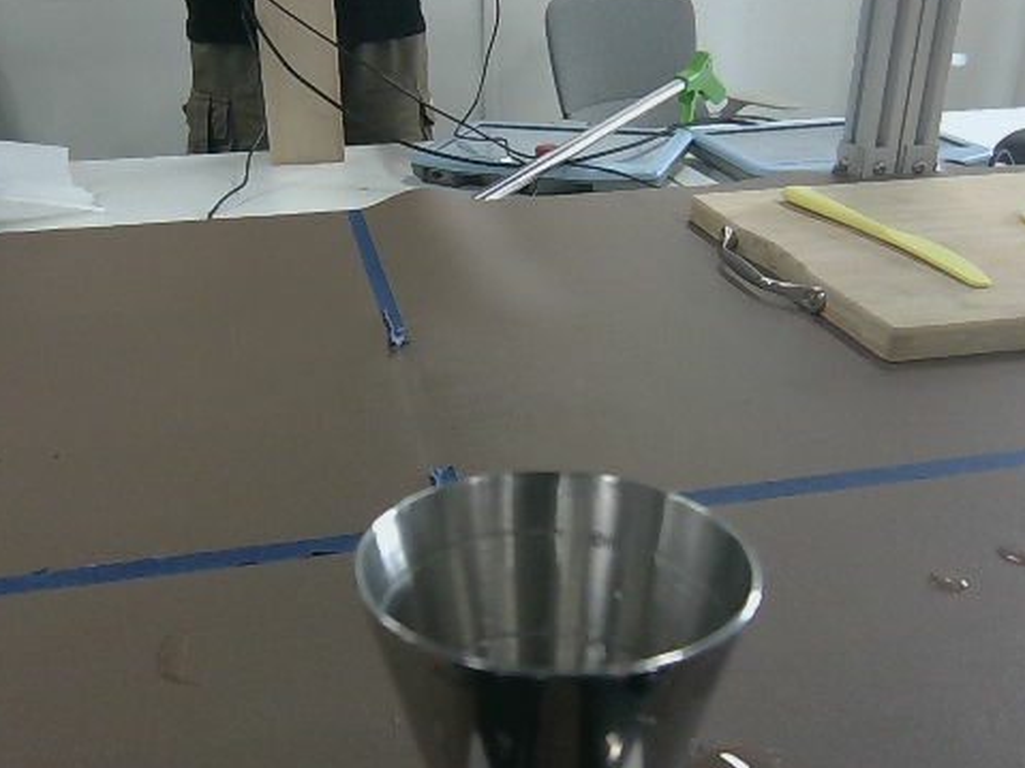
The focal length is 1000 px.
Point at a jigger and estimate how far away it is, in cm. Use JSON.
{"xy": [559, 644], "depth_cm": 19.3}
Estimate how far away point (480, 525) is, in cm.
19.4
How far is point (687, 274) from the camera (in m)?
0.559
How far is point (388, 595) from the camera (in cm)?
17.8
